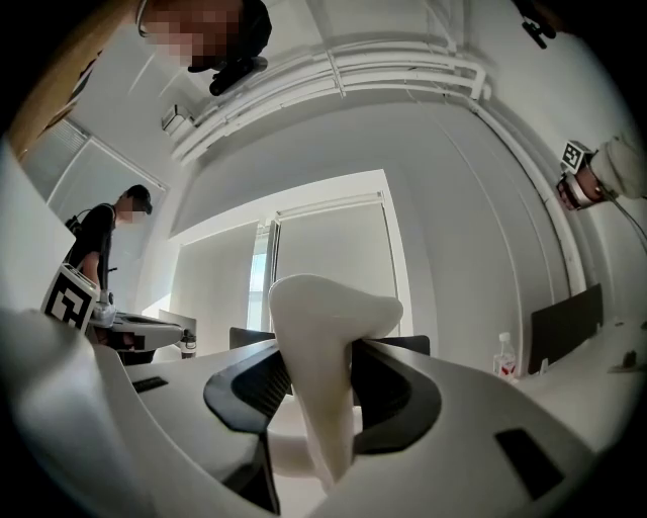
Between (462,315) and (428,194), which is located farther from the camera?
(428,194)

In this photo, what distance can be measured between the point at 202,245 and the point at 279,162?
101.2cm

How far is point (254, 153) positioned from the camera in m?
1.18

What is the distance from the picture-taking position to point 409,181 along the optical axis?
25.71 inches

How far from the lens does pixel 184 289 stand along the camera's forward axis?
3.696 ft

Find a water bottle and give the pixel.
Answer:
(503, 357)

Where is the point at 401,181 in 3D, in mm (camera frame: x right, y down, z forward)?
(381, -387, 649)

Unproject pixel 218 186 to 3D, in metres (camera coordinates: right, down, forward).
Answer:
(-0.983, -0.694, 1.182)

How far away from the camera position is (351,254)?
822 mm

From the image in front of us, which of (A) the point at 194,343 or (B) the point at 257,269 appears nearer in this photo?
(A) the point at 194,343

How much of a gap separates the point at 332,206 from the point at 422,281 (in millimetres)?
675

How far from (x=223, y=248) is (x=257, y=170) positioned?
2.199 feet

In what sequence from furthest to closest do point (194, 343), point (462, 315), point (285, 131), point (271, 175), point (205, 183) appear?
point (205, 183) → point (285, 131) → point (271, 175) → point (194, 343) → point (462, 315)

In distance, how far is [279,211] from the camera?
1.03 metres

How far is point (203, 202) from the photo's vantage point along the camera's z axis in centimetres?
118.6

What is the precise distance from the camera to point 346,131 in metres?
0.92

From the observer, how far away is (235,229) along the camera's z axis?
1105mm

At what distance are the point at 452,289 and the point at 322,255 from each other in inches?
25.49
